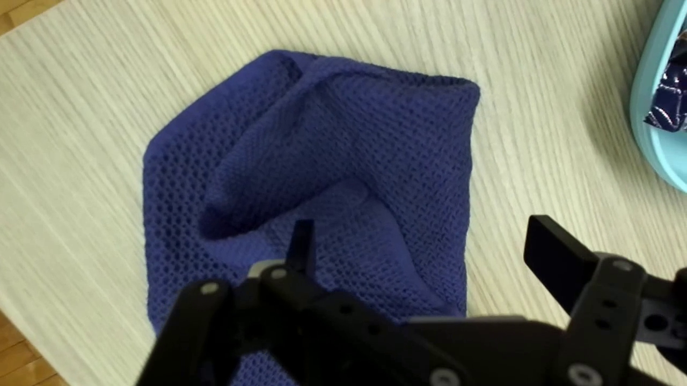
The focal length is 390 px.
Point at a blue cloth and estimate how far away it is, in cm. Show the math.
Position in the image: (323, 138)
Endpoints: (143, 195), (468, 179)
Apparent size = sqrt((468 - 143)**2 + (195 - 179)**2) = 325 px
Real size ~ 16.6 cm
Distance from the camera = focal length * real size / apparent size = 390 * 16.6 / 325 = 19.9 cm
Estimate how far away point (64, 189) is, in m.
0.211
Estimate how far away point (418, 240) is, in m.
0.213
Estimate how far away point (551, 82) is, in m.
0.226
